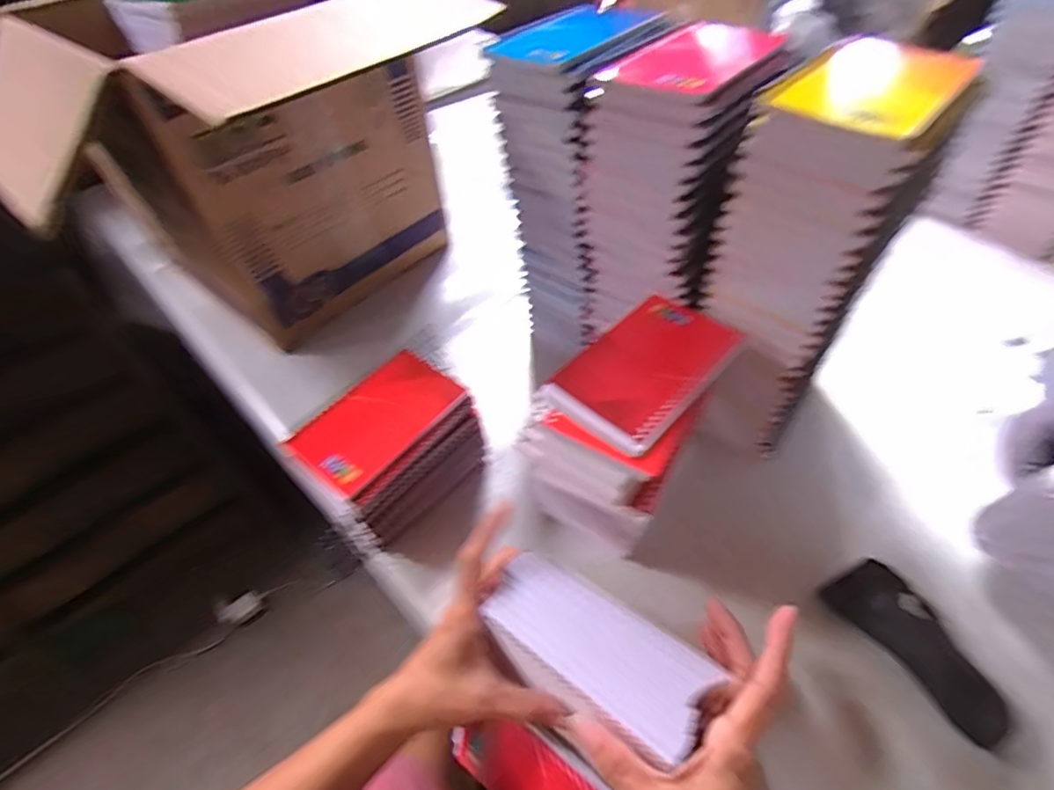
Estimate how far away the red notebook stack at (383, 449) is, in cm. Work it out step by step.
Edge pixels: (332, 493), (465, 389)
Physical size ≈ 14.4 cm
Size in pixels = sqrt((465 - 332)^2 + (493 - 389)^2) = 169 px
Focal length ≈ 520 px
Depth = focal length * physical size / size in pixels = 520 * 14.4 / 169 = 44.3 cm
